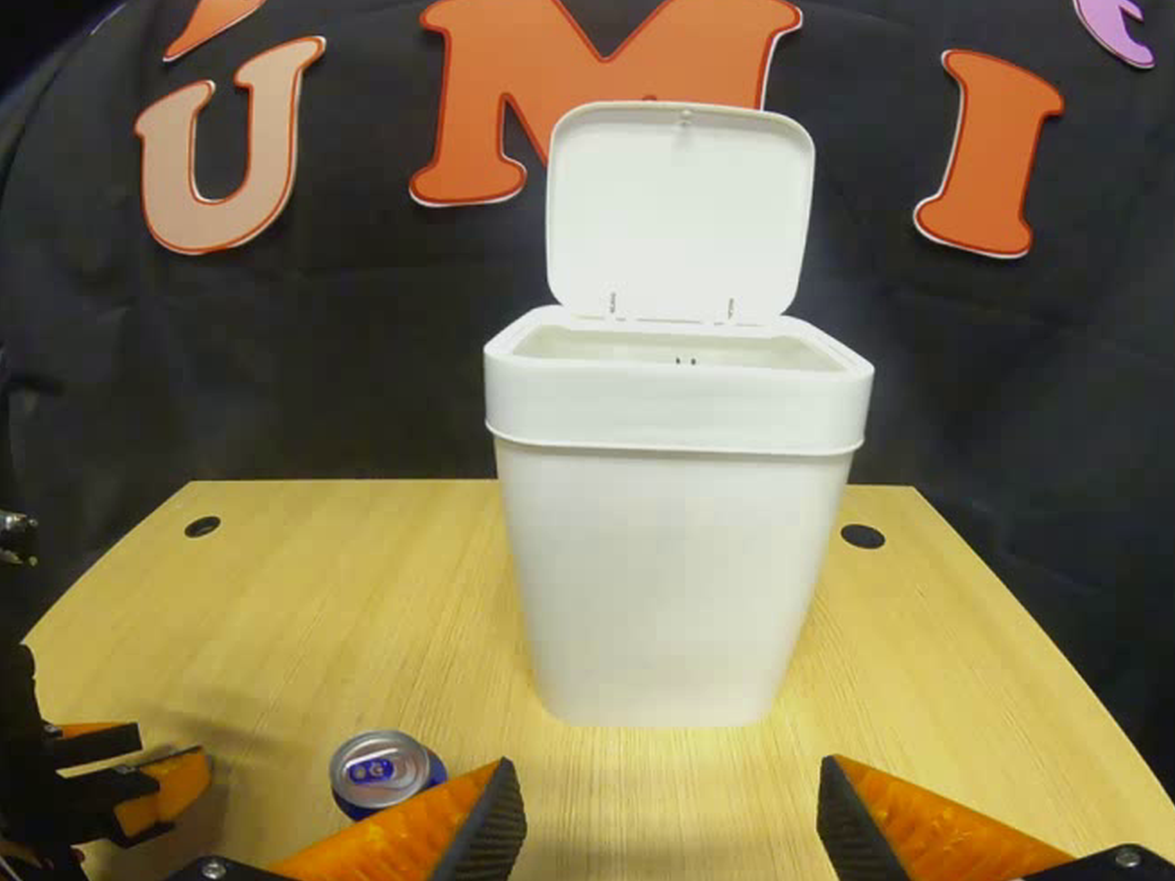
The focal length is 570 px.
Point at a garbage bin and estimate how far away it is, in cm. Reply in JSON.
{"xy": [671, 566], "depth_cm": 30.0}
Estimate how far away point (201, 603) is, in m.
0.430
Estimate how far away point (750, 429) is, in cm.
25.4
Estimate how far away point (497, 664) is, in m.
0.425
